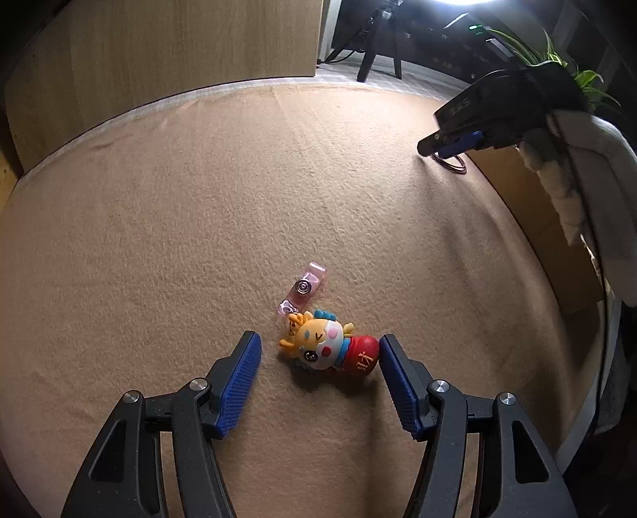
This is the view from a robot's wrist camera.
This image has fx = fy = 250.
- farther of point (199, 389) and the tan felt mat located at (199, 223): tan felt mat located at (199, 223)
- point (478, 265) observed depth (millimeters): 172
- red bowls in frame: no
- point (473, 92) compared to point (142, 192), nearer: point (473, 92)
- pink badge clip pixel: (303, 289)
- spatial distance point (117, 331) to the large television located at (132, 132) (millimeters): not visible
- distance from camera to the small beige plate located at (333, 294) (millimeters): no small beige plate in view
